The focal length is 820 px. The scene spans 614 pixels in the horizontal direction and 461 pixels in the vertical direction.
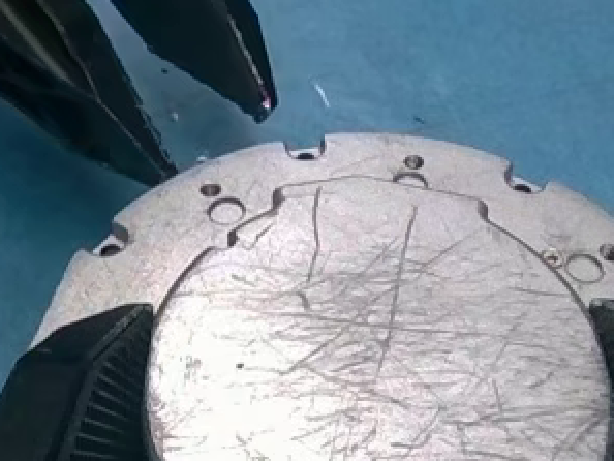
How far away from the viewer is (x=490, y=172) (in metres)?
0.125

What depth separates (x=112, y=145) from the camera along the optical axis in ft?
0.463

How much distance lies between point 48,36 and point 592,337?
94 millimetres

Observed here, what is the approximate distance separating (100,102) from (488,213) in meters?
0.065

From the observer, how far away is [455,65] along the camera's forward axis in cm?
25.8

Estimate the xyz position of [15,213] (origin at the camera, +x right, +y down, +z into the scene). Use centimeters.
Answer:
(-7.6, -0.4, 20.9)

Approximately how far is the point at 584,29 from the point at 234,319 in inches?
8.40

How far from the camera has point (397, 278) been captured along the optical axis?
0.104 meters

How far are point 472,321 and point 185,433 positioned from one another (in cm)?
3.7

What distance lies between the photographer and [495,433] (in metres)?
0.090

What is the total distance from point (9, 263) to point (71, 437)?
5.45 inches

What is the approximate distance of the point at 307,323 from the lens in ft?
0.328

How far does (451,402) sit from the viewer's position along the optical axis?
0.093 m

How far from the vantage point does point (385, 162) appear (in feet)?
0.413

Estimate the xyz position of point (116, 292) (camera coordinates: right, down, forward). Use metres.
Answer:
(-0.025, 0.008, 0.106)

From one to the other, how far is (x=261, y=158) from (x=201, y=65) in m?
0.057

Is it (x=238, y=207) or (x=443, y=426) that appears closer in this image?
(x=443, y=426)

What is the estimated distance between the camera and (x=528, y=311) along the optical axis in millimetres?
101

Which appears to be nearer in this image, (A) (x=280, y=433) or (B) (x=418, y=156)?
(A) (x=280, y=433)

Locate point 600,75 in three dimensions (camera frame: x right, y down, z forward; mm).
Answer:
(92, -48, 258)
